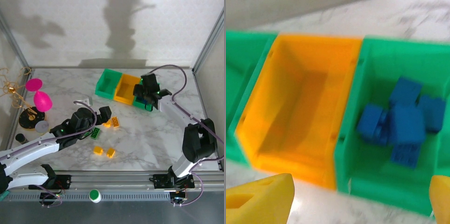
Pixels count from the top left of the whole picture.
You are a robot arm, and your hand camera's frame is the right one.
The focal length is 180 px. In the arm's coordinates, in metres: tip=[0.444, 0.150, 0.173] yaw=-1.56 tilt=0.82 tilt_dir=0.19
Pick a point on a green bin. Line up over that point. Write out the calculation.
Green bin: pixel (417, 50)
Going straight down, the gripper lands at: (381, 184)
Gap right in the image ≈ 0.047 m
Gap up in the image ≈ 0.136 m
Image right, in the arm's axes = (cos(yaw), sin(yaw)) = (cos(-1.56), sin(-1.56)) = (0.011, -1.000)
Image up, in the arm's axes = (-sin(yaw), cos(yaw)) = (1.000, 0.011)
Move = gap right × image right + gap up × image up = 0.047 × (0.011, -1.000) + 0.136 × (1.000, 0.011) = (0.137, -0.046) m
Target = tip + move = (0.444, 0.150) + (0.137, -0.046) = (0.581, 0.104) m
Distance to move = √(0.137² + (-0.046)²) = 0.145 m
Lined up to begin with (within 0.02 m)? 0.145 ≥ 0.02, so no
